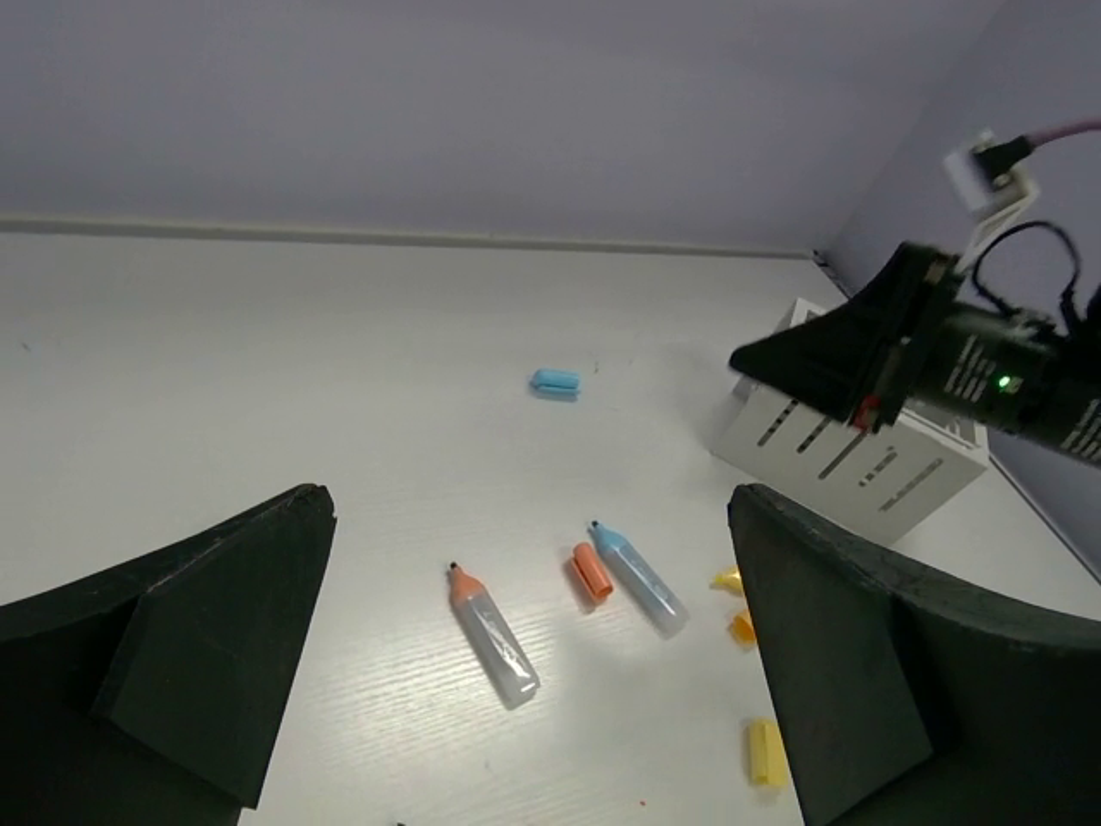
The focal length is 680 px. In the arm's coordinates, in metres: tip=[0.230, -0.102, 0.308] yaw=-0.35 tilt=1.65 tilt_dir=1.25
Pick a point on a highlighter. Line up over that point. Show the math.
Highlighter: at (506, 663)
Spot straight below the gripper: below the picture
Error right in the picture ≈ 0.061 m
Error up in the picture ≈ 0.095 m
Picture right, in the arm's axes = (cos(yaw), sin(yaw)) = (cos(-0.35), sin(-0.35)) = (0.939, -0.343)
Picture up, in the arm's axes = (-sin(yaw), cos(yaw)) = (0.343, 0.939)
Move = error right × picture right + error up × picture up = 0.061 × (0.939, -0.343) + 0.095 × (0.343, 0.939) = (0.090, 0.068) m
Goal = tip + move = (0.230, -0.102) + (0.090, 0.068) = (0.320, -0.034) m
Length of the move = √(0.090² + 0.068²) = 0.113 m
Lined up before the move (within 0.02 m)? 0.113 ≥ 0.02, so no
